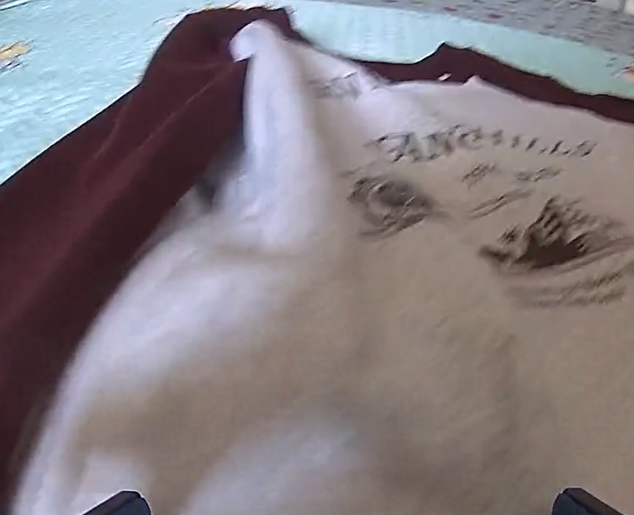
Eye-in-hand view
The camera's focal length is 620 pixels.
(1) does the spot at pixel (74, 37) sit further than 55 inches away from the lens
Return a boolean.
Solution: False
(2) What's the distance from my viewpoint to the spot at pixel (467, 187)? Use a full sentence.
Solution: The spot at pixel (467, 187) has a depth from the camera of 13.7 inches.
(3) Determine whether the spot at pixel (462, 18) is positioned farther from the camera than the spot at pixel (484, 255). Return a boolean.
Solution: True
(4) Distance of the spot at pixel (79, 59) from the lens? Use a full sentence.
Solution: Along the camera's viewing axis, the spot at pixel (79, 59) is 23.3 inches out.
